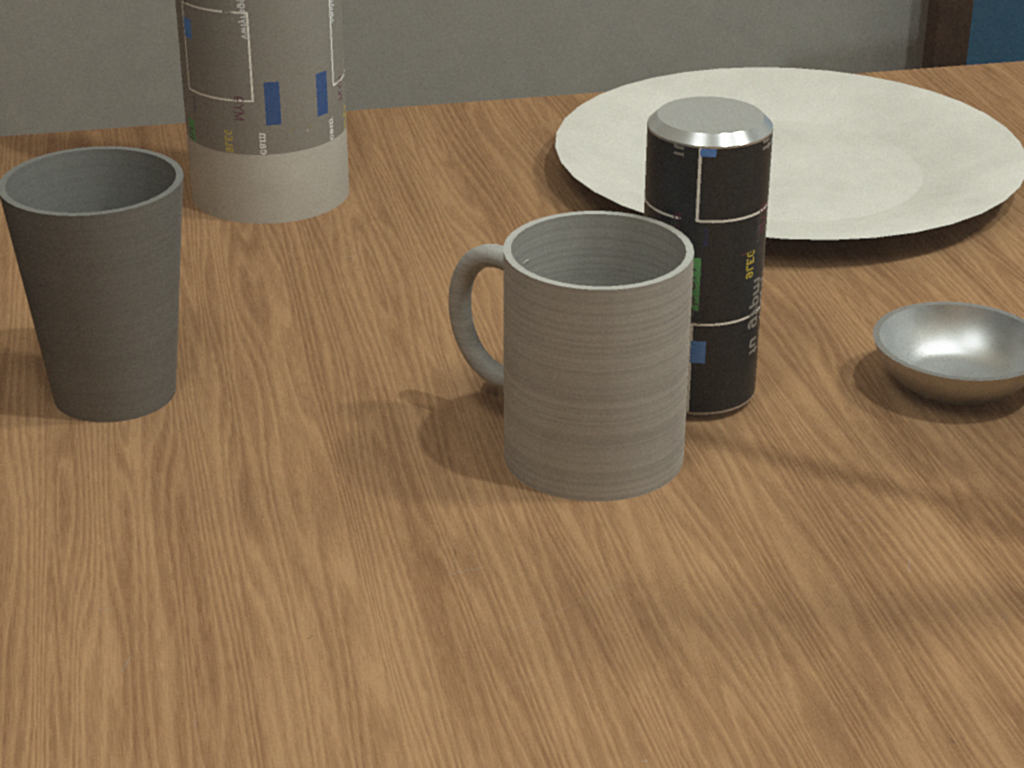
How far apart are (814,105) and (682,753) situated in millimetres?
619

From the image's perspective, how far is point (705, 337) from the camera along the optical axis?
0.824 meters

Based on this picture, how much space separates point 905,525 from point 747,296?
123 mm

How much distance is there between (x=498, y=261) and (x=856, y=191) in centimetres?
33.5

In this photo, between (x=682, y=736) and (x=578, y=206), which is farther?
(x=578, y=206)

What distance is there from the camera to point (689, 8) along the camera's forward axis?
332.8 centimetres

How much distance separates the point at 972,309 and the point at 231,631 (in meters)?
0.390

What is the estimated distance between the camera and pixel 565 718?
2.169 feet

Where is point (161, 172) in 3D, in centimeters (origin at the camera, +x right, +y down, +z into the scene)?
(-15.5, -9.3, 84.2)

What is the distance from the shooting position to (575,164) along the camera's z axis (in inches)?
41.95

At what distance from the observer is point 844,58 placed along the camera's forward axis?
11.114 feet

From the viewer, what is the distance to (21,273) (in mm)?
821

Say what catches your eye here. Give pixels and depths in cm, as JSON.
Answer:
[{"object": "can", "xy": [723, 230], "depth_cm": 80.0}, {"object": "cup", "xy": [101, 274], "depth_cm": 80.1}]

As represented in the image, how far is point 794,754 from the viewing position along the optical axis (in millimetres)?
644

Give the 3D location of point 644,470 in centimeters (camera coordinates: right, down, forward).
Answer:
(5.5, 3.6, 78.5)

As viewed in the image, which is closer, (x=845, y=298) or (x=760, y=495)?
(x=760, y=495)

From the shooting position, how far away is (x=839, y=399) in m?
0.863

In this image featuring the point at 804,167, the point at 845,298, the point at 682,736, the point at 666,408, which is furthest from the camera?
the point at 804,167
